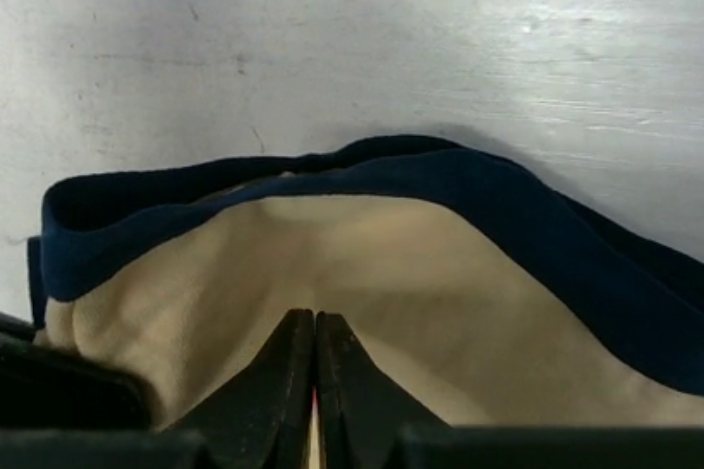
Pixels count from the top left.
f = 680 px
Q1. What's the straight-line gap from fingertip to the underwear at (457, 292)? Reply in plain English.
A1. Around 34 mm to the underwear at (457, 292).

